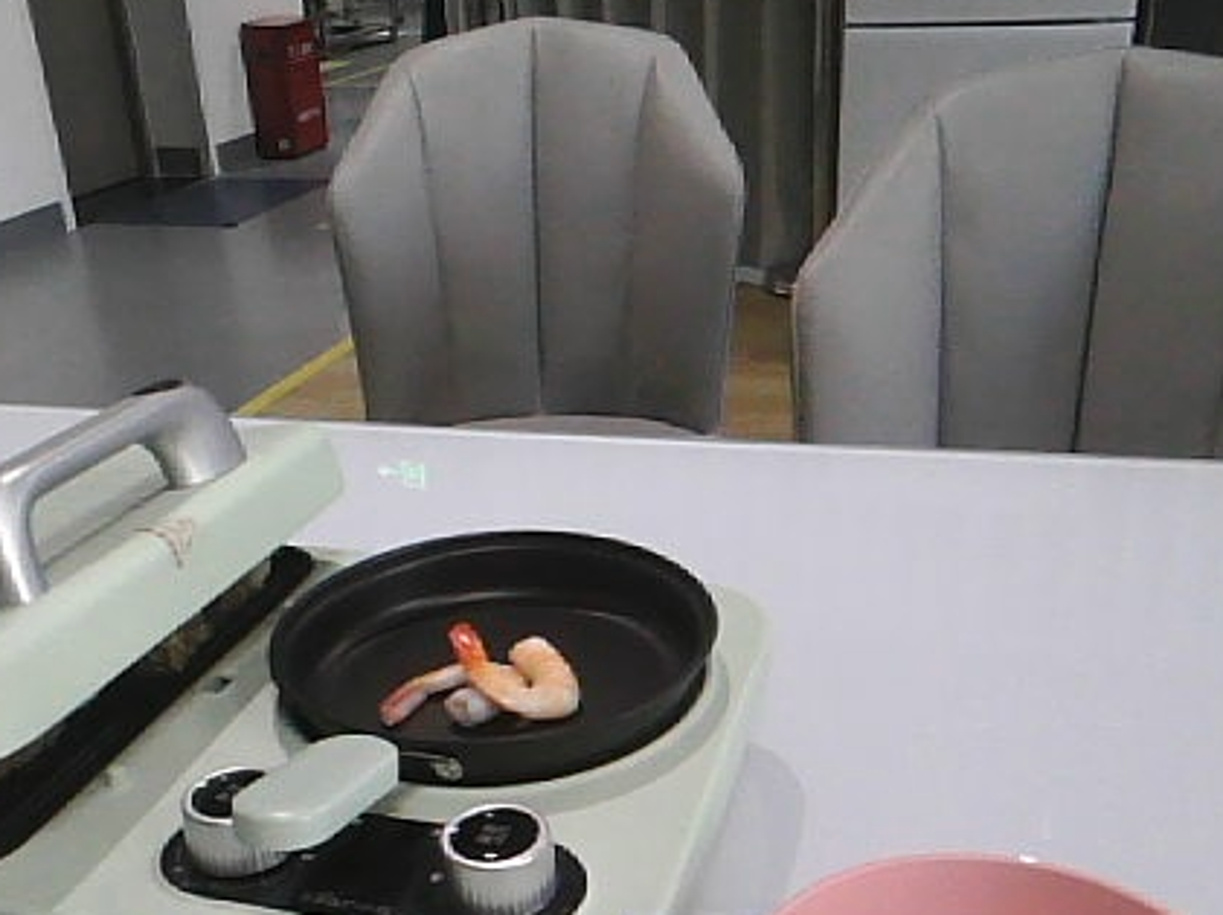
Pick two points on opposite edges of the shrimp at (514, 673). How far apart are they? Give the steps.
True span ~ 4.2 cm
Edge pixels: (460, 663), (577, 686)
Span in pixels = sqrt((577 - 460)**2 + (686 - 663)**2) = 119 px
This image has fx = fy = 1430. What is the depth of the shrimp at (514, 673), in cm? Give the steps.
Depth = focal length * true span / span in pixels = 1430 * 4.2 / 119 = 50.5 cm
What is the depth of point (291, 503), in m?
0.558
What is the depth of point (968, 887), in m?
0.427
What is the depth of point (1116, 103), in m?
1.220
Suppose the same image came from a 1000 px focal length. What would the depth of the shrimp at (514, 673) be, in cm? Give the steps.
Depth = focal length * true span / span in pixels = 1000 * 4.2 / 119 = 35.3 cm
